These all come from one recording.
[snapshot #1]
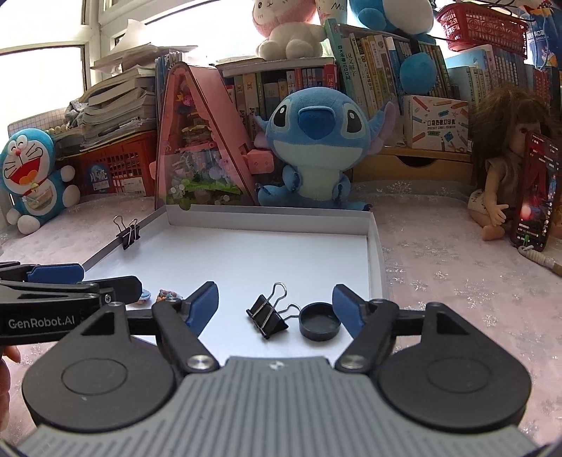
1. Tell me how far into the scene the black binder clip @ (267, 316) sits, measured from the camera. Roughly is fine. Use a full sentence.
The black binder clip @ (267, 316) has a depth from the camera of 192 mm.
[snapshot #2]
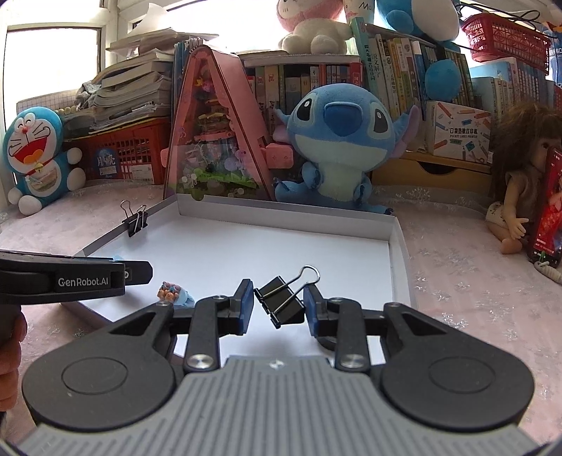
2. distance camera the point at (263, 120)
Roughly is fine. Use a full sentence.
Looking through the camera, the point at (263, 120) is about 417 mm away.
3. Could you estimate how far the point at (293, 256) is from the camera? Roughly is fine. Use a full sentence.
Looking through the camera, the point at (293, 256) is about 269 mm away.
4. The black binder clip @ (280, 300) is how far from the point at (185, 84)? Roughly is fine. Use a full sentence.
A straight line from the point at (185, 84) to the black binder clip @ (280, 300) would be 320 mm long.
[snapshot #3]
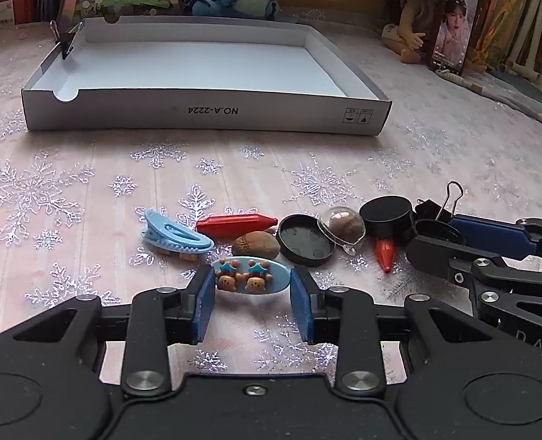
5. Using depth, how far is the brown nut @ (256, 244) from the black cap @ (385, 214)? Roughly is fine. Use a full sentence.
The black cap @ (385, 214) lies at a distance from the brown nut @ (256, 244) of about 81 mm.
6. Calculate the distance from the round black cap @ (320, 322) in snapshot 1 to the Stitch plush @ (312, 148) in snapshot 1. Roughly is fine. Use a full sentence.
The segment joining the round black cap @ (320, 322) in snapshot 1 and the Stitch plush @ (312, 148) in snapshot 1 has a length of 216 mm.
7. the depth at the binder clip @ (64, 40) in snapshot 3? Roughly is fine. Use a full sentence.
Seen from the camera, the binder clip @ (64, 40) in snapshot 3 lies at a depth of 294 mm.
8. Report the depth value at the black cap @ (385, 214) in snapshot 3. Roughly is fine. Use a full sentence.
The camera's distance to the black cap @ (385, 214) in snapshot 3 comes out to 210 mm.
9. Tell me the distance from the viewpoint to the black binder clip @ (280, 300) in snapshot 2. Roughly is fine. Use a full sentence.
The distance from the camera to the black binder clip @ (280, 300) in snapshot 2 is 133 mm.
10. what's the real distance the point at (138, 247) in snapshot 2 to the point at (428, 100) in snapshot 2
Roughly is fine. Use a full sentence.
A straight line from the point at (138, 247) in snapshot 2 to the point at (428, 100) in snapshot 2 would be 514 mm long.
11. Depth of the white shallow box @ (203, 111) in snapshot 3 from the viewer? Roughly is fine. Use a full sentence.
The estimated depth of the white shallow box @ (203, 111) in snapshot 3 from the camera is 257 mm.
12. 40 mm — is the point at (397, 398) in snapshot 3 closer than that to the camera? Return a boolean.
false
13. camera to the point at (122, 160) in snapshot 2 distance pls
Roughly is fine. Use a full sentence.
The point at (122, 160) in snapshot 2 lies at roughly 493 mm from the camera.
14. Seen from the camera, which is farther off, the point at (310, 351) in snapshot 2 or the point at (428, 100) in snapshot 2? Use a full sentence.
Given the point at (310, 351) in snapshot 2 and the point at (428, 100) in snapshot 2, the farther one from the lens is the point at (428, 100) in snapshot 2.
